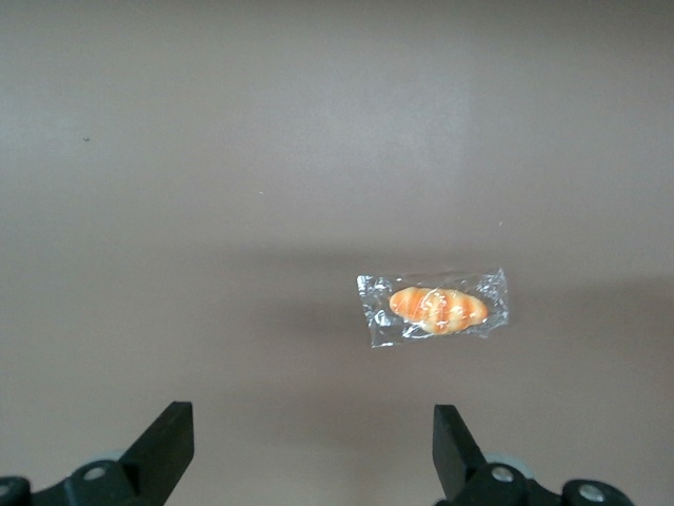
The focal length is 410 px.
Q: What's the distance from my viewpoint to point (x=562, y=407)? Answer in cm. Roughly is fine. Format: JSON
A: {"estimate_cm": 60}
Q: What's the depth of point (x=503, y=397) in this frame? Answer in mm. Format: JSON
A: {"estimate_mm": 601}
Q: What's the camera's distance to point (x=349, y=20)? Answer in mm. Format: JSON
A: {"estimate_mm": 524}
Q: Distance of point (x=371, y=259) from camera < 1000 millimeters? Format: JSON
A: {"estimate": true}
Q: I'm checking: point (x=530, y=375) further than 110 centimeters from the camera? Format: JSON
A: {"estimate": false}
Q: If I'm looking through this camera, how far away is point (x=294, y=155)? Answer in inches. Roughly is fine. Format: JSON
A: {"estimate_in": 22}
